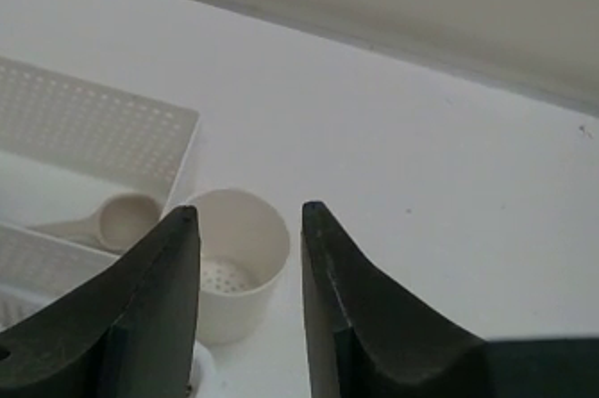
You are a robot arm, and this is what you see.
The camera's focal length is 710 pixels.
Q: Relative to the gripper, how far over to the left or right is the cream cup at [236, 263]? I need it in millimetres. Answer in JSON. Use signs: + is right.
A: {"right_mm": -21}
Q: Going 400 mm along the direction the fingers point: short of the cream cup at [236, 263] still? Answer in JSON.
A: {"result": false}
